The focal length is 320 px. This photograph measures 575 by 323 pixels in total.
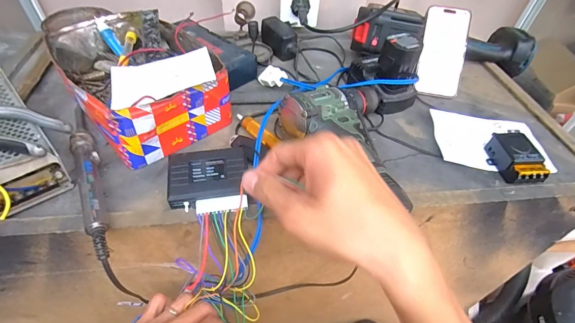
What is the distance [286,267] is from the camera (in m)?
0.435

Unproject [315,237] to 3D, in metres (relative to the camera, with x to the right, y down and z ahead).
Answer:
(0.019, 0.051, 0.213)

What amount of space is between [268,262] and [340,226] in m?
0.229

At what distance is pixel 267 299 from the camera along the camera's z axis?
20.59 inches

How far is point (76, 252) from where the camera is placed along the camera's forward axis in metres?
0.343

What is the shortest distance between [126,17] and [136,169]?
0.879 ft

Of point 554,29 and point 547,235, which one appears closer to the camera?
point 547,235

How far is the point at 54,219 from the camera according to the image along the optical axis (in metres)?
0.318

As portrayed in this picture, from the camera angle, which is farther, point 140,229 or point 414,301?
point 140,229

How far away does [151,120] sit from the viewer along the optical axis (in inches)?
13.66

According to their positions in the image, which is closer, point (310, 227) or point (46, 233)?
point (310, 227)

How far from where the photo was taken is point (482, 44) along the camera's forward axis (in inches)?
22.83

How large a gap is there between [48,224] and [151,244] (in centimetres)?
9.7

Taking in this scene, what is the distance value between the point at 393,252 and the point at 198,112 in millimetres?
287

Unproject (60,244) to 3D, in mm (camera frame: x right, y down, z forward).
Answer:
(-233, 85, 328)

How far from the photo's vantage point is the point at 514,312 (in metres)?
0.710

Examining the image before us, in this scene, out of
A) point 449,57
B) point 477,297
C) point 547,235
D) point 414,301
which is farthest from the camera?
point 477,297

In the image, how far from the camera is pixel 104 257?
294 mm

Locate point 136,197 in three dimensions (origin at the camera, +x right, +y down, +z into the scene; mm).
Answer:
(-167, 40, 353)

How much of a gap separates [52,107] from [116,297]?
28.1 cm

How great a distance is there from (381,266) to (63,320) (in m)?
0.505

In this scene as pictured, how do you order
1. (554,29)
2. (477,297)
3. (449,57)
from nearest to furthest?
(449,57) → (477,297) → (554,29)

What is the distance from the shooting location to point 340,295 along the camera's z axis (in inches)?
21.34
